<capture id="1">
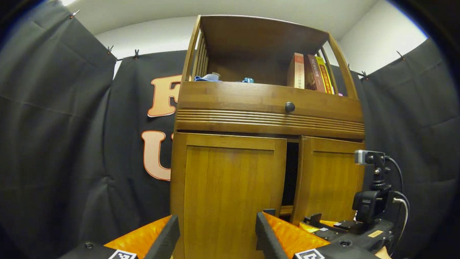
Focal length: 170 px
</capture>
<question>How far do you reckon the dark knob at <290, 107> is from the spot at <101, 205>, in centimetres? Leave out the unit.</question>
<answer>108.7</answer>
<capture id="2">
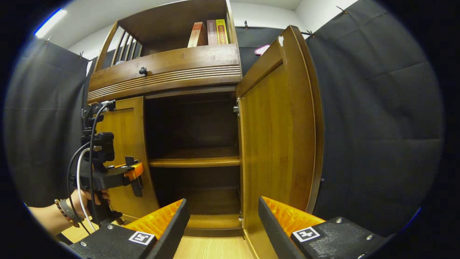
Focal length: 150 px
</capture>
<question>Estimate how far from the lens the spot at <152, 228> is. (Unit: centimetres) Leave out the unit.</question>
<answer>7.8</answer>
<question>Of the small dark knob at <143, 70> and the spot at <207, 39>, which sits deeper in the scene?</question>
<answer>spot at <207, 39></answer>
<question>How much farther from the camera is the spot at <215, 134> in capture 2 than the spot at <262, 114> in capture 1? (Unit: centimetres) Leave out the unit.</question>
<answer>39.2</answer>
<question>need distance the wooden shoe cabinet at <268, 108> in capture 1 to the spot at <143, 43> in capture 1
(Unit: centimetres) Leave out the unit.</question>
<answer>127.9</answer>
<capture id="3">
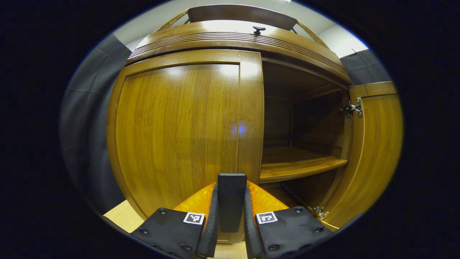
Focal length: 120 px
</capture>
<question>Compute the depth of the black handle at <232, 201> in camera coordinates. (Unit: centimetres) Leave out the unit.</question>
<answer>11.0</answer>
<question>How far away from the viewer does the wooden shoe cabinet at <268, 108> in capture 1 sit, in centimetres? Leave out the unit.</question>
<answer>41.1</answer>
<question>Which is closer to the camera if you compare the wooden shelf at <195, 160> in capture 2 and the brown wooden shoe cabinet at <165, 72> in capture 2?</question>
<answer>brown wooden shoe cabinet</answer>
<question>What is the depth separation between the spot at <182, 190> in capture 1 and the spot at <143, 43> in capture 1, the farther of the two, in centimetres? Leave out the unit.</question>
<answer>69.9</answer>
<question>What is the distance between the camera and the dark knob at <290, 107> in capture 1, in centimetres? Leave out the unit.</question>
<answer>39.2</answer>
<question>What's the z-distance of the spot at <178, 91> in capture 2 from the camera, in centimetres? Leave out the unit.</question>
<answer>39.0</answer>
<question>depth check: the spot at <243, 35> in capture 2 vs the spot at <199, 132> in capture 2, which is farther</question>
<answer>spot at <243, 35> in capture 2</answer>
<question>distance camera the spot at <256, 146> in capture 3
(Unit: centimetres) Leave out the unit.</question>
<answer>14.6</answer>
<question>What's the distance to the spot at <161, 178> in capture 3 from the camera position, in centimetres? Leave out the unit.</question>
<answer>14.3</answer>
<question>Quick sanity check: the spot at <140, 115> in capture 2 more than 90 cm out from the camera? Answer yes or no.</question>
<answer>No.</answer>
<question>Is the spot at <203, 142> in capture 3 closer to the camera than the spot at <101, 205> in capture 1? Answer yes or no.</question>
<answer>Yes.</answer>
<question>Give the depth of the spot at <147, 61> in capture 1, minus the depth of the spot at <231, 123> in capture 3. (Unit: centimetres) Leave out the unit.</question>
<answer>85.4</answer>
